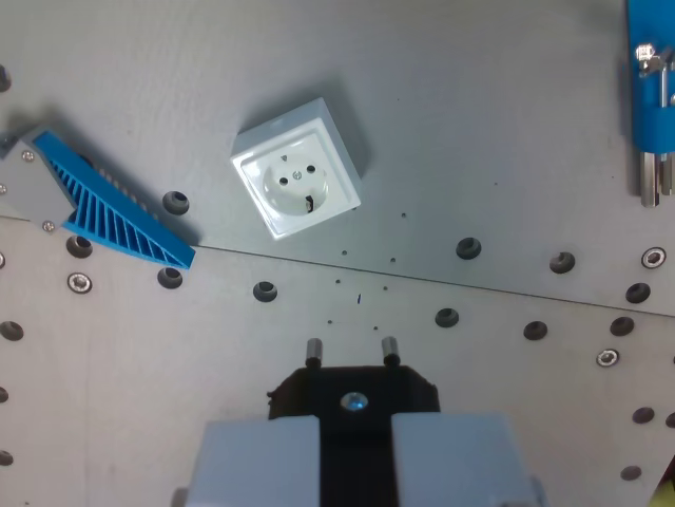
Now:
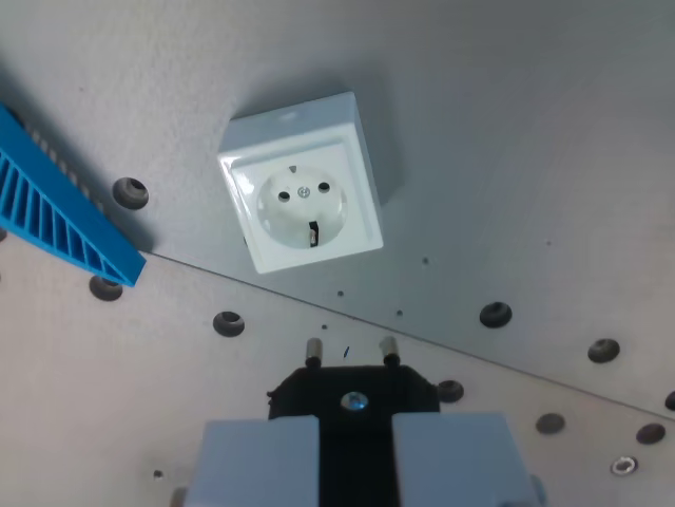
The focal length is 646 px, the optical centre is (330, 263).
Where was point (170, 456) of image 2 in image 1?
[240, 408]
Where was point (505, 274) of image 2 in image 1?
[467, 214]
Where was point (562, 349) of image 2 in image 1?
[528, 267]
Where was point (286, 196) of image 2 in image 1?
[285, 181]
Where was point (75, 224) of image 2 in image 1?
[140, 228]
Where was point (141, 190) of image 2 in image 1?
[183, 200]
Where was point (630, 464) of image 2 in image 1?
[612, 355]
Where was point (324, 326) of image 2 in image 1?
[337, 281]
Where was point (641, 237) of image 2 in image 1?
[566, 165]
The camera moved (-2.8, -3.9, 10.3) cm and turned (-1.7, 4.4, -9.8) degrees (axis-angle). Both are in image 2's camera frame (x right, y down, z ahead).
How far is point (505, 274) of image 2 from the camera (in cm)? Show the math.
In image 1: (467, 214)
Lens distortion: small
With the camera's turn undone = (467, 214) rotated by (1.7, -4.4, 9.8) degrees = (424, 215)
Parallax in x = 424 - 505 = -81 px
Pixels from centre = 424 - 330 = 94 px
Depth = (focal length · move right - pixels from centre · move ahead) / parallax = (646 · (-2.8) - 94 · 10.3) / (-81) = (-1808.8 - 968.2) / (-81) = -2777 / (-81) = 34.3 cm
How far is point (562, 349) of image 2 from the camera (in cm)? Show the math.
In image 1: (528, 267)
Lens distortion: small
With the camera's turn undone = (528, 267) rotated by (1.7, -4.4, 9.8) degrees = (473, 277)
Parallax in x = 473 - 562 = -89 px
Pixels from centre = 473 - 330 = 143 px
Depth = (focal length · move right - pixels from centre · move ahead) / parallax = (646 · (-2.8) - 143 · 10.3) / (-89) = (-1808.8 - 1472.9) / (-89) = -3281.7 / (-89) = 36.9 cm
